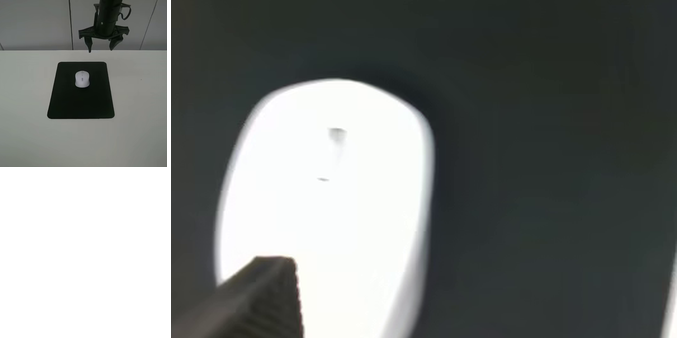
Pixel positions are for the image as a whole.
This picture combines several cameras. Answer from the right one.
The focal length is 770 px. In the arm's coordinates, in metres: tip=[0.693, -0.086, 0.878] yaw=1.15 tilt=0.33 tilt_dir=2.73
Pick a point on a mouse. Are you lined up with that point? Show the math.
Mouse: at (323, 217)
Going straight down, the gripper lands at: (516, 144)
Error right in the image ≈ -0.065 m
Error up in the image ≈ -0.023 m
Image right, in the arm's axes = (cos(yaw), sin(yaw)) = (cos(1.15), sin(1.15)) = (0.408, 0.913)
Image up, in the arm's axes = (-sin(yaw), cos(yaw)) = (-0.913, 0.408)
Move = error right × image right + error up × image up = -0.065 × (0.408, 0.913) + (-0.023) × (-0.913, 0.408) = (-0.006, -0.069) m
Target = tip + move = (0.693, -0.086) + (-0.006, -0.069) = (0.687, -0.155) m
Length of the move = √((-0.006)² + (-0.069)²) = 0.069 m
Lined up (within 0.02 m)? 0.069 ≥ 0.02, so no
